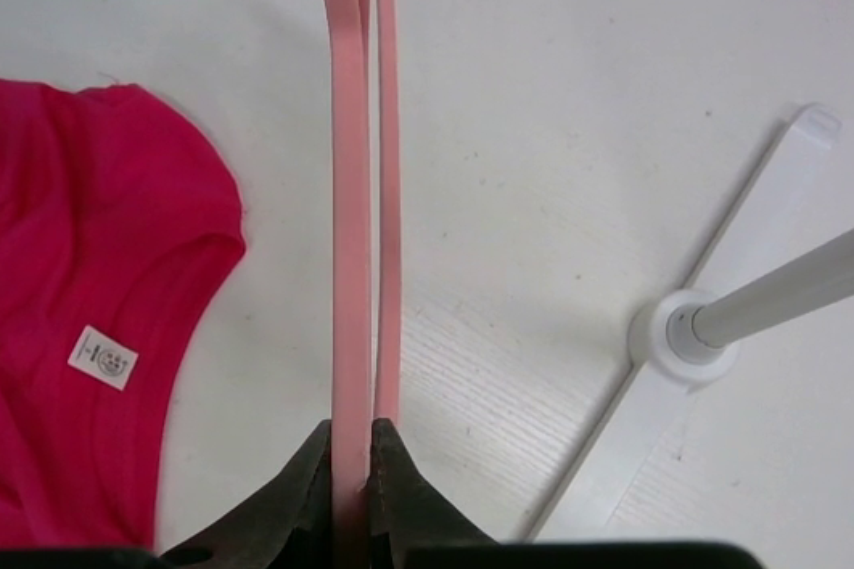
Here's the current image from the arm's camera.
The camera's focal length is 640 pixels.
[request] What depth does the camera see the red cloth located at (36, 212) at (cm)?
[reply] Approximately 34.7 cm
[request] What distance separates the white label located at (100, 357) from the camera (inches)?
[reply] Approximately 14.1 in
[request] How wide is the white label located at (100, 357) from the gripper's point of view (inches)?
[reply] Approximately 0.8 in
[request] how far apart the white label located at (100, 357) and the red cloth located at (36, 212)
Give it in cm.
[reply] Approximately 8.6 cm
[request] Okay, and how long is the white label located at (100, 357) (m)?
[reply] Approximately 0.034 m
